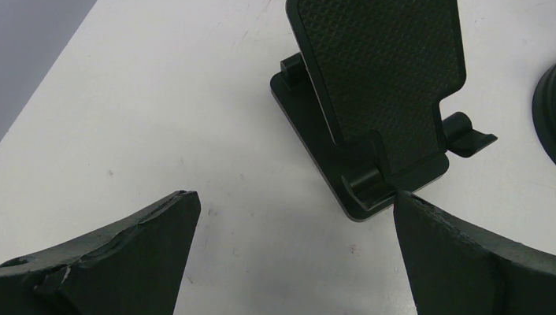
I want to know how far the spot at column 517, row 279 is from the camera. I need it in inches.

about 2.5 in

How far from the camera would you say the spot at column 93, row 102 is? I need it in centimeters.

about 26.2 cm

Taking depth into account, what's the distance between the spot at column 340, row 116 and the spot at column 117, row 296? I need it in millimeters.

about 105 mm

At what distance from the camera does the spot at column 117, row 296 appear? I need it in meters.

about 0.089 m

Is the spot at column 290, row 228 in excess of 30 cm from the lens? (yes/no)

no

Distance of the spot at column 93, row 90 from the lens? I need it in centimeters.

about 26.6 cm

